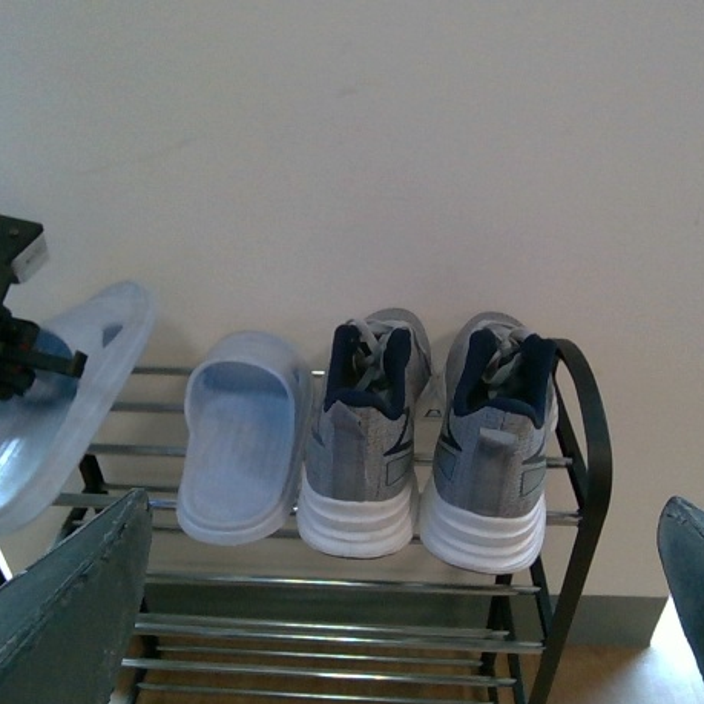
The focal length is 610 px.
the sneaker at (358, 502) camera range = 0.41 m
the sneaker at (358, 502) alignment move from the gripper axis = 0.01 m left, 0.21 m down
